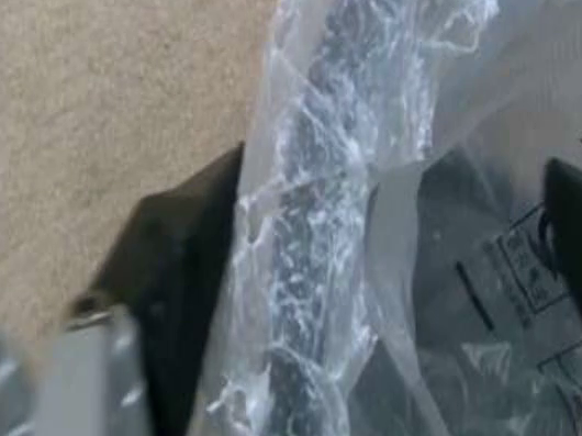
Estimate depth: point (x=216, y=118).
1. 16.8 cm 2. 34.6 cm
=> 2.
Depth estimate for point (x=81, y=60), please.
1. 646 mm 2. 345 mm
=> 2.
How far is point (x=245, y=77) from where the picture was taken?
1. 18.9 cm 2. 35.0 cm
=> 2.
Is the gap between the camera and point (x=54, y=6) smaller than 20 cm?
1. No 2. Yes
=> 1.
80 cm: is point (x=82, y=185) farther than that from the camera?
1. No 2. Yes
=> 1.
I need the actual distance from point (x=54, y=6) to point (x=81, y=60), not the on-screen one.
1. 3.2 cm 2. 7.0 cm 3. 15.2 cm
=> 1.
